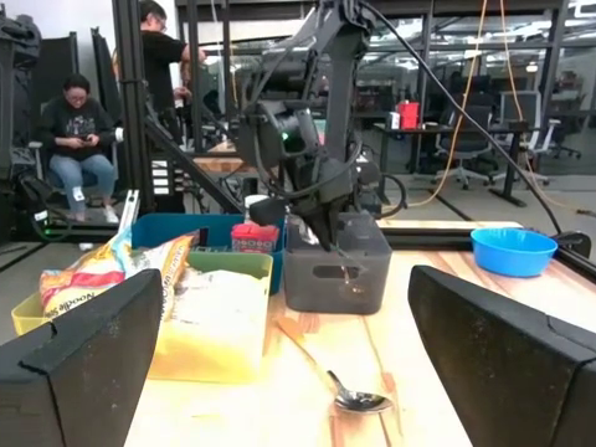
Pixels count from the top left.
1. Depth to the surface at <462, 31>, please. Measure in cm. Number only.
425.1
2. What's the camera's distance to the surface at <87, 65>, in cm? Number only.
335.7
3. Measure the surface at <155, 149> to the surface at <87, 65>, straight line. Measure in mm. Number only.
3309
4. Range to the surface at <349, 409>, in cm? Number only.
35.2
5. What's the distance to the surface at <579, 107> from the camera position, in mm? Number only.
4545
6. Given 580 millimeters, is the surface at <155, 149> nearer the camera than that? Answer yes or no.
no
